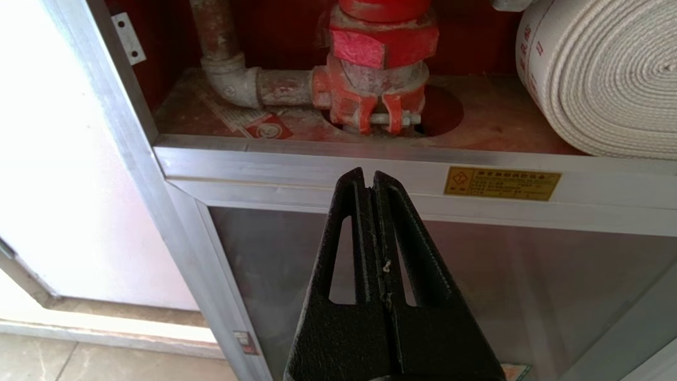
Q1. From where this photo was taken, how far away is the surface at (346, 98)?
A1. 37 centimeters

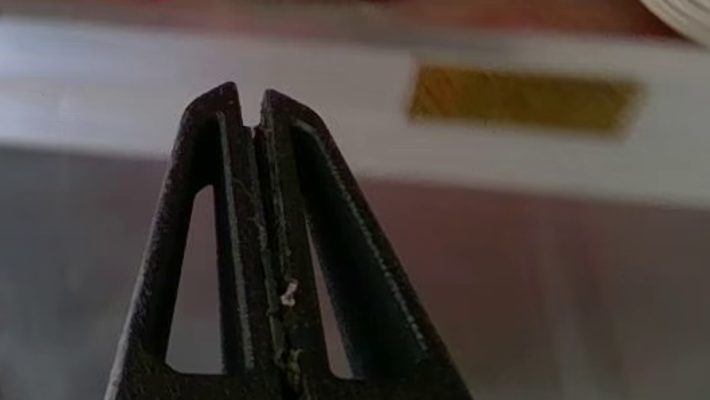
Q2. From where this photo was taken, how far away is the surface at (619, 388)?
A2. 57 centimeters

